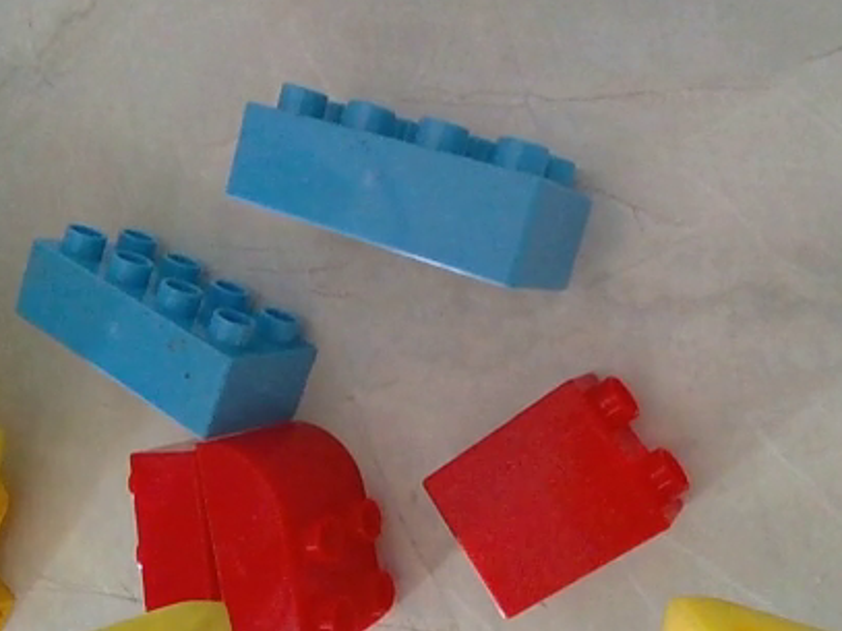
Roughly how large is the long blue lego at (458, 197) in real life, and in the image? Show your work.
Real span: about 6.8 cm
Opposite edges: (241, 135), (581, 232)
Apparent span = sqrt((581 - 241)^2 + (232 - 135)^2) = 354 px
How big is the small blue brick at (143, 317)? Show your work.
Real span: about 7.0 cm
Opposite edges: (31, 254), (297, 404)
Apparent span = sqrt((297 - 31)^2 + (404 - 254)^2) = 305 px
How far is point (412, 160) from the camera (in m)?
0.142
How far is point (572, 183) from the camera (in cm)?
16.1
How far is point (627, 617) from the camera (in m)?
0.161
